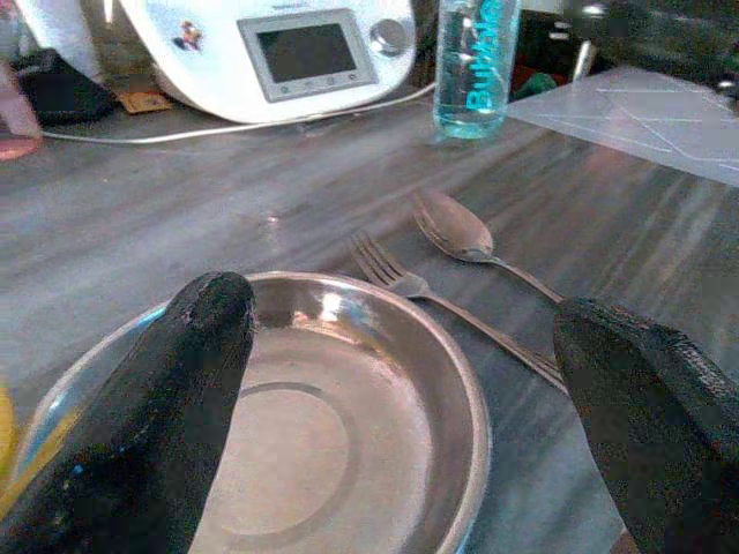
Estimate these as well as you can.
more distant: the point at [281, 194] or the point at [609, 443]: point at [281, 194]
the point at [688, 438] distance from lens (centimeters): 6
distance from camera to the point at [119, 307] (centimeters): 25
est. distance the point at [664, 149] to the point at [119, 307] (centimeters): 46
